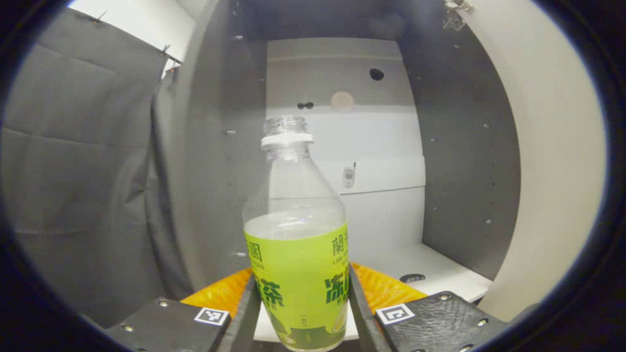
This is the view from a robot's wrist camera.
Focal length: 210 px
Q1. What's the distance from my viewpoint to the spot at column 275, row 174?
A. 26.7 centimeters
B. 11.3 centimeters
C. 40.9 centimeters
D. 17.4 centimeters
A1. B

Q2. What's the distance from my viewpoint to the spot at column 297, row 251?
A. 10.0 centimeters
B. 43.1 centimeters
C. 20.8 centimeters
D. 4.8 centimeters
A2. A

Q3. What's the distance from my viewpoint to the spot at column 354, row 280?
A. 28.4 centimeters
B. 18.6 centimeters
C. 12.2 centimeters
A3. C

